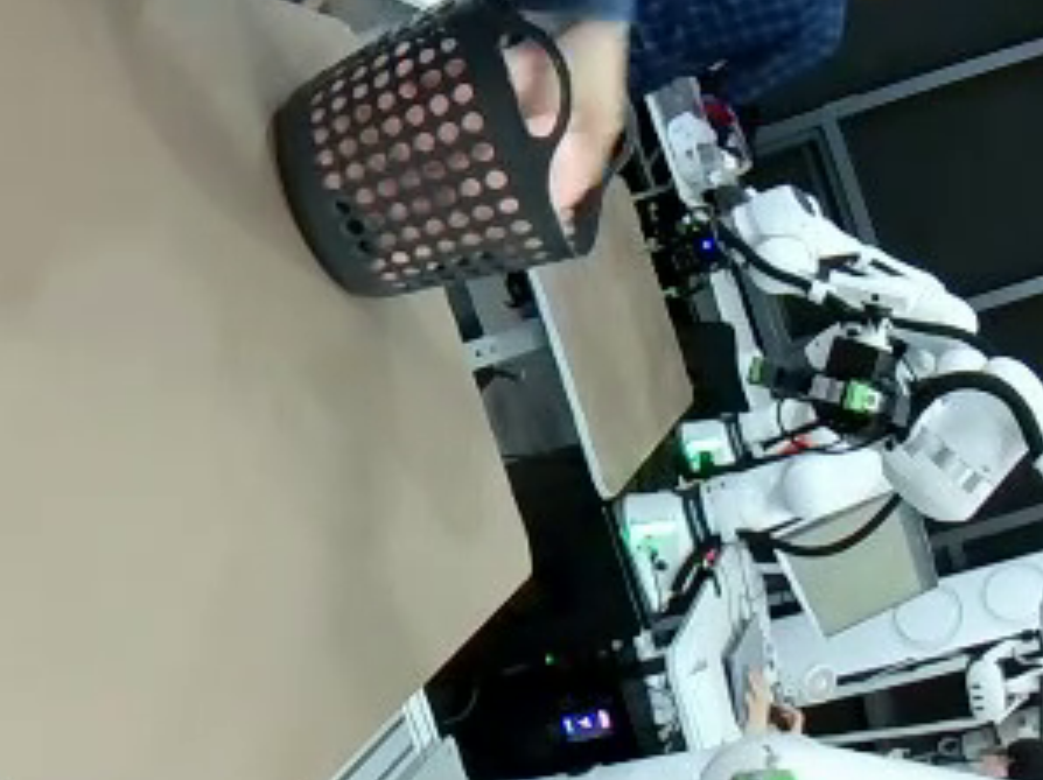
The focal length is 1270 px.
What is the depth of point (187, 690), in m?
0.69
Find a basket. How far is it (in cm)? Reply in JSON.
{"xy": [428, 148], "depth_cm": 92.3}
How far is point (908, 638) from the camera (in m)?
3.13
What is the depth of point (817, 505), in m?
2.06
